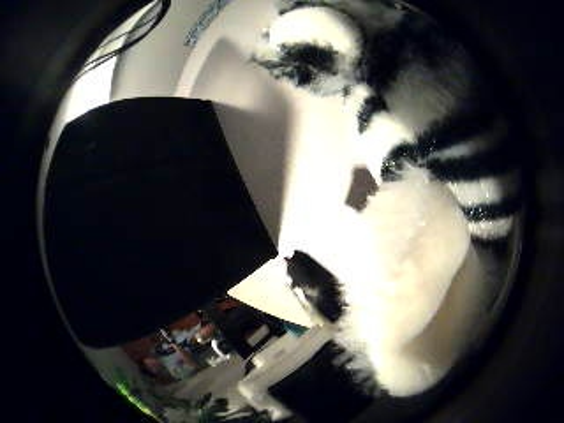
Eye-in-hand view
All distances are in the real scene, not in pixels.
> What's the spatial distance between point (182,268) and point (293,113)?
6.0 inches
> How far from the camera would you say point (341,265) is?
3.9 inches
> Which one's nearer, point (351,164) or point (214,261)?
point (351,164)
> what is distance between point (173,117) and point (341,265)
9.8 inches
> Please tell me the depth of point (182,268) as seen from the camera.
3.3 inches
> Point (293,113) closer than 2 inches to the lens?
no
